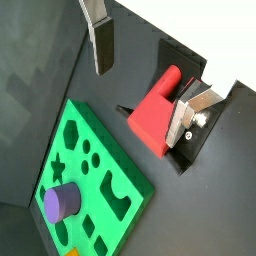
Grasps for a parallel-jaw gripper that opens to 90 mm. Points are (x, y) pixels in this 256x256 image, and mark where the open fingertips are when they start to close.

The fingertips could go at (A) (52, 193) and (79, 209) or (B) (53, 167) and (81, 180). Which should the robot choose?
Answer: A

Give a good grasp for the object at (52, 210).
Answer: [[61, 177], [68, 224]]

